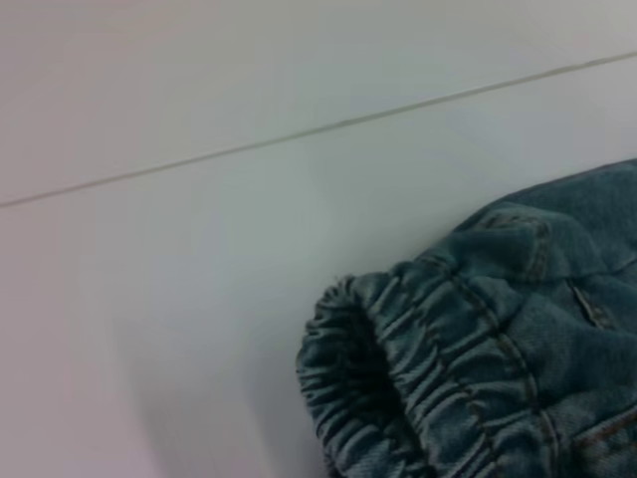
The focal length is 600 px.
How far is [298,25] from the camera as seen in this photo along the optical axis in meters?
0.405

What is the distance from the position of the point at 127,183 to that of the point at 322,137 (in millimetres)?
107

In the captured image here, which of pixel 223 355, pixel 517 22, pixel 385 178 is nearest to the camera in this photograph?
pixel 223 355

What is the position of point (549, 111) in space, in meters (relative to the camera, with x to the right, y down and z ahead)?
(0.141, -0.078, 0.362)

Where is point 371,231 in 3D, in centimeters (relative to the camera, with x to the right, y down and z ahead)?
(2.9, -0.5, 29.7)

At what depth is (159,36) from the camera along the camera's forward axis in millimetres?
390

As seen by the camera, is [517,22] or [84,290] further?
[517,22]

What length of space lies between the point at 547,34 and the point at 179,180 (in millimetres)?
272

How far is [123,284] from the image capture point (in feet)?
0.890

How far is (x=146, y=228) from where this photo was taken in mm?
291

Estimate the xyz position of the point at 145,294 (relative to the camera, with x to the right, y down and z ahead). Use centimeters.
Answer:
(-7.3, 2.3, 26.8)

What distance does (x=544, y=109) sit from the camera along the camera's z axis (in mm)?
364

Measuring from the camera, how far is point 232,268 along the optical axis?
279 mm

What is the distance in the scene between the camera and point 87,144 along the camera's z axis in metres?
0.325

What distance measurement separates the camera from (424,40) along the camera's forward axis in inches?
15.81

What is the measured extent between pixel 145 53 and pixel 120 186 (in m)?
0.113

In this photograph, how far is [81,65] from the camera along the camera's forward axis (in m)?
0.367

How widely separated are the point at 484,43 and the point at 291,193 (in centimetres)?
18.8

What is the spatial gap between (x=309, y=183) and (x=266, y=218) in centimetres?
3.2

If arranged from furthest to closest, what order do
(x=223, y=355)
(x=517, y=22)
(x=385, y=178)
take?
(x=517, y=22) → (x=385, y=178) → (x=223, y=355)

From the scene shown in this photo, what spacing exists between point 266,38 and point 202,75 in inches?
2.17

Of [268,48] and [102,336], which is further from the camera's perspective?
[268,48]
